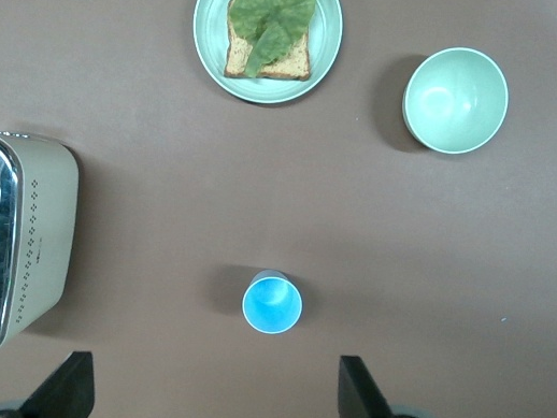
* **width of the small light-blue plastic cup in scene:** 8.7 cm.
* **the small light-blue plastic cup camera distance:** 60.7 cm.
